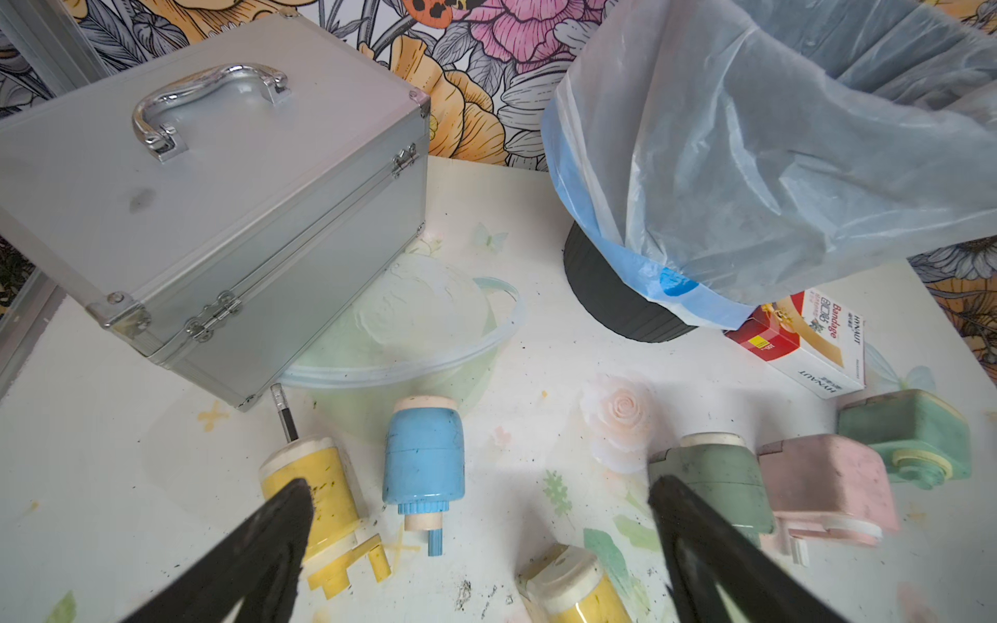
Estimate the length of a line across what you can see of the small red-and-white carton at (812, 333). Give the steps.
Physical size ~ 11.0 cm
Endpoints: (786, 374), (833, 301)
Size in pixels = sqrt((833 - 786)**2 + (374 - 301)**2) = 87 px
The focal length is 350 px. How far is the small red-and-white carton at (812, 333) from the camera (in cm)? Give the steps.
Depth = focal length * physical size / size in pixels = 350 * 11.0 / 87 = 44.3 cm
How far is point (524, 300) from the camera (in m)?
0.41
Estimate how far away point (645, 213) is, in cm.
26.2
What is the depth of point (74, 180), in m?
0.20
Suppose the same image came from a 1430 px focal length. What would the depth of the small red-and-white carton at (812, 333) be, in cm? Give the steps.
Depth = focal length * physical size / size in pixels = 1430 * 11.0 / 87 = 180.8 cm
